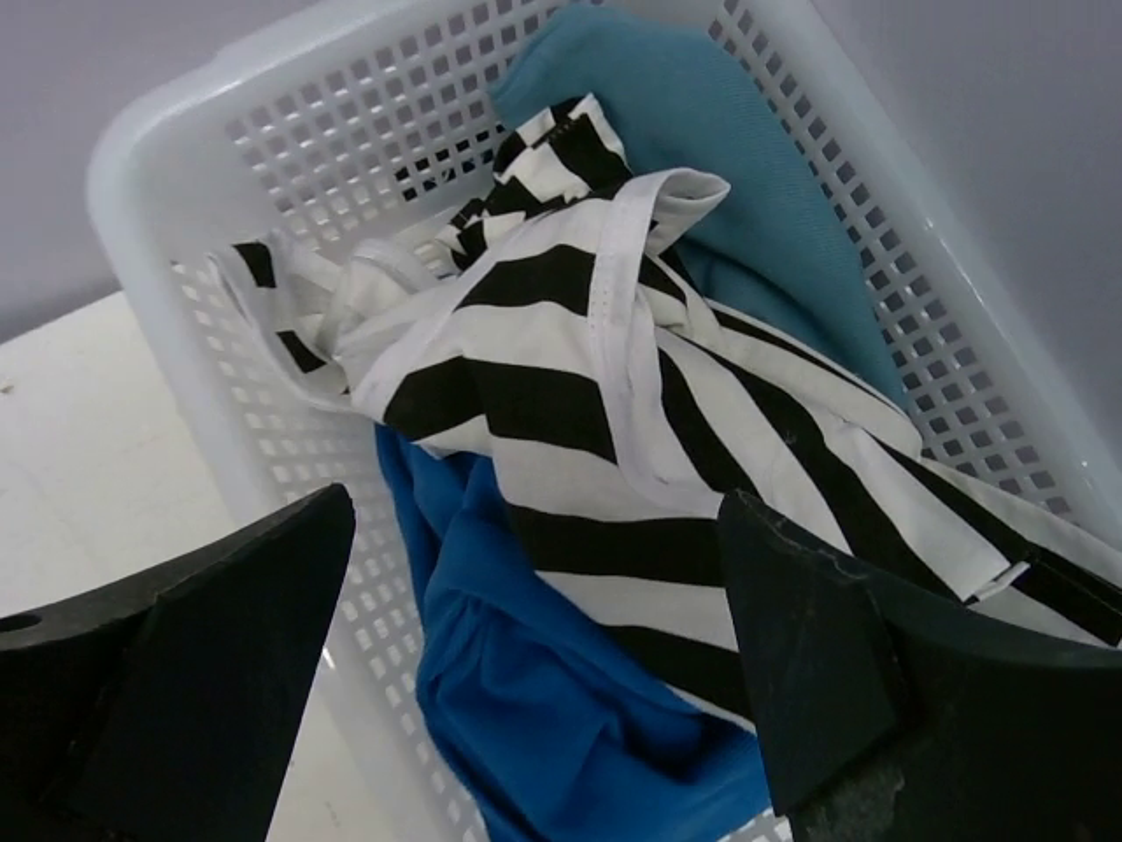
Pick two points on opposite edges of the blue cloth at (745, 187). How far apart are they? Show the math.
Real size ≈ 6.3 cm
Edge pixels: (684, 259), (788, 137)
Size in pixels = √((788 - 684)² + (259 - 137)²) = 160 px
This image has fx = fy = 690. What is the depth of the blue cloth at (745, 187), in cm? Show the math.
Distance from the camera = focal length × real size / size in pixels = 690 × 6.3 / 160 = 27.2 cm
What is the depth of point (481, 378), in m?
0.19
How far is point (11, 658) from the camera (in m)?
0.06
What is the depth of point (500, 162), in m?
0.30
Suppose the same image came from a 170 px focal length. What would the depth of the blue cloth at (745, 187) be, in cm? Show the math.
Distance from the camera = focal length × real size / size in pixels = 170 × 6.3 / 160 = 6.7 cm
